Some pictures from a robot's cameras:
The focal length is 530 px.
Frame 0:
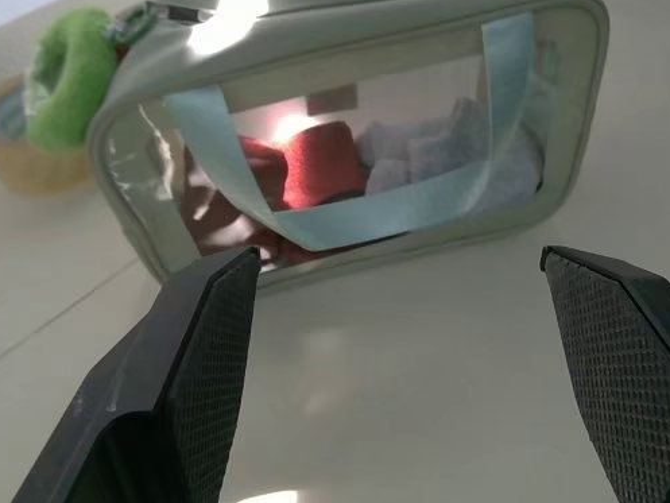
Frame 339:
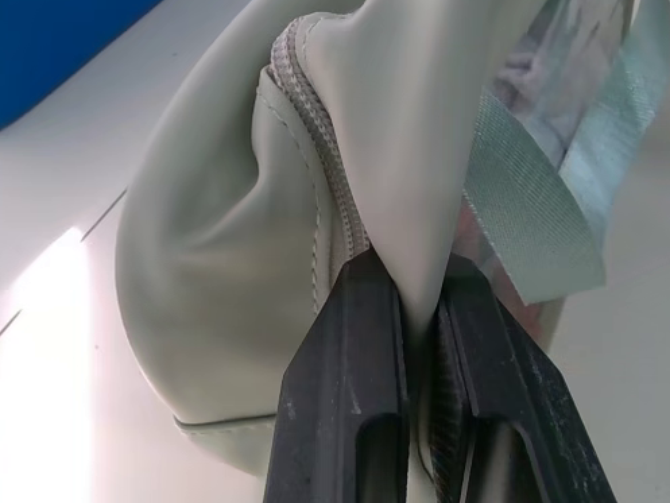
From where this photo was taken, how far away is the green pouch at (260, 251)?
Around 9.6 centimetres.

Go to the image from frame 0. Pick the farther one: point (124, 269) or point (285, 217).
Point (124, 269) is more distant.

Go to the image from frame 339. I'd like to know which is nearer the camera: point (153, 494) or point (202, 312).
Point (202, 312), I think.

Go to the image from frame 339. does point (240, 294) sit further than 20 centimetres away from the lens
no

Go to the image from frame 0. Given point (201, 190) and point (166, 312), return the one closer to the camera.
Pretty sure it's point (166, 312).

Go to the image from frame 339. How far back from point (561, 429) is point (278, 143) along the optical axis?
Roughly 2.9 centimetres.

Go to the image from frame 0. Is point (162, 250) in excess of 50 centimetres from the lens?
no

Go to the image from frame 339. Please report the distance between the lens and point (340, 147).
The camera is 8.2 centimetres from point (340, 147).

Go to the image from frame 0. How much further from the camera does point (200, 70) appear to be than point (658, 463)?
Depth difference is 15.1 centimetres.

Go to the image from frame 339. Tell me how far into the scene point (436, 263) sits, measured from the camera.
7.4 centimetres from the camera.

